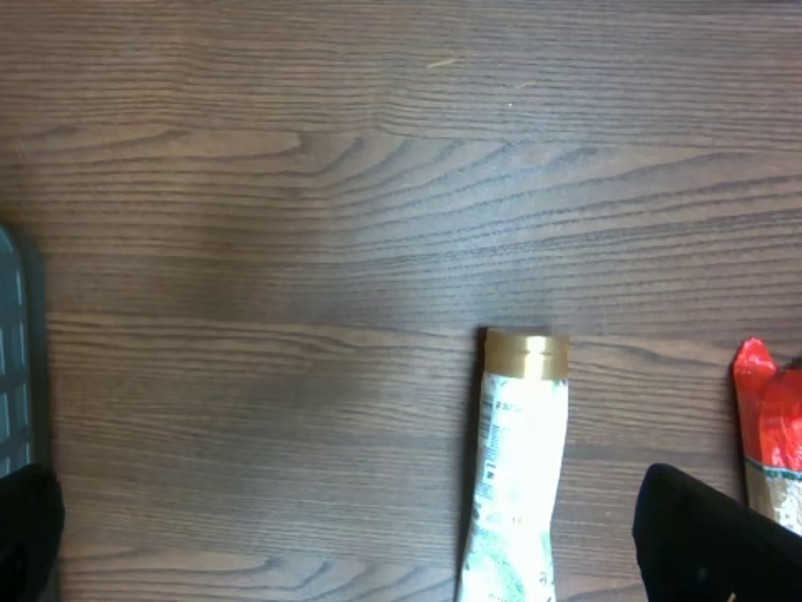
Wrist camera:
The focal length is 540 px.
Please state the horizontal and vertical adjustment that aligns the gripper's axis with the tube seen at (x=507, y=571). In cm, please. 10.1 cm to the right; 21.5 cm down.
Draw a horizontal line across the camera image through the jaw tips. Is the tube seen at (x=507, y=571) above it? No.
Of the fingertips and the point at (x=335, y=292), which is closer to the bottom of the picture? The fingertips.
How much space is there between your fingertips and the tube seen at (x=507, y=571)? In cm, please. 28.0 cm.
